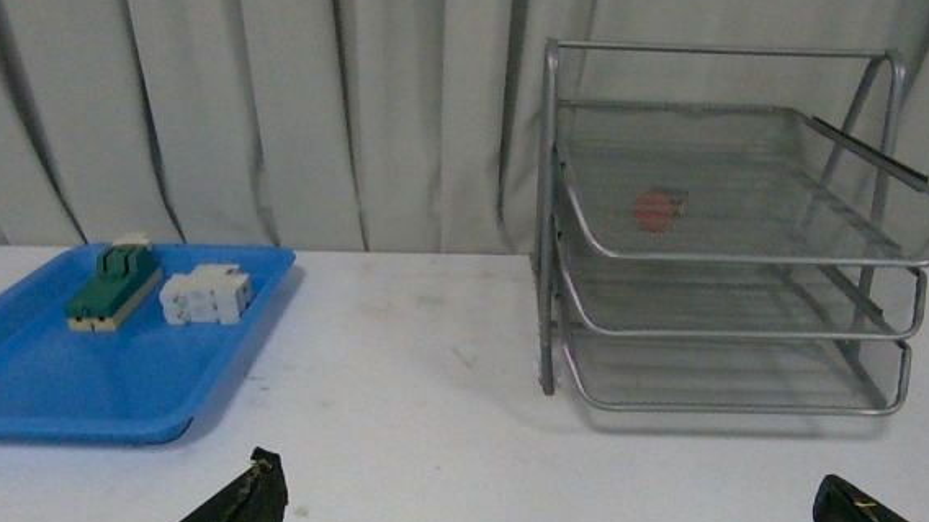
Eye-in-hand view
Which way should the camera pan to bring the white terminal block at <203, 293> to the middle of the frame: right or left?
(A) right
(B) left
B
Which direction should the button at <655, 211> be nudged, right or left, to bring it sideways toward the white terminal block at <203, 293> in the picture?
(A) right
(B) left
B
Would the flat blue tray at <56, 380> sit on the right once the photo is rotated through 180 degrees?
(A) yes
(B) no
A
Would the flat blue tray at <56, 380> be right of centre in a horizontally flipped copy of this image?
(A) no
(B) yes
B
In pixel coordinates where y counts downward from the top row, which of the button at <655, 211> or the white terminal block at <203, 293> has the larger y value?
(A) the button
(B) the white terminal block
B
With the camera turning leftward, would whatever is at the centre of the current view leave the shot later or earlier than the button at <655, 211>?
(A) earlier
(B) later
B
